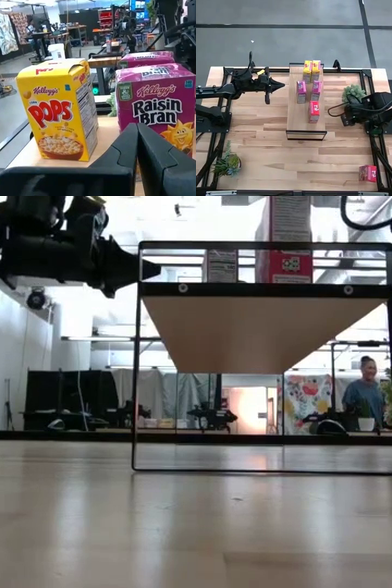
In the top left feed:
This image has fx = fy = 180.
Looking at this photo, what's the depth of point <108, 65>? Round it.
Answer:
Around 1.7 metres.
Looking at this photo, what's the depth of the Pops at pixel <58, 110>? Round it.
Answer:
Around 0.2 metres.
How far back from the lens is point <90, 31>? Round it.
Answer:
Around 5.3 metres.
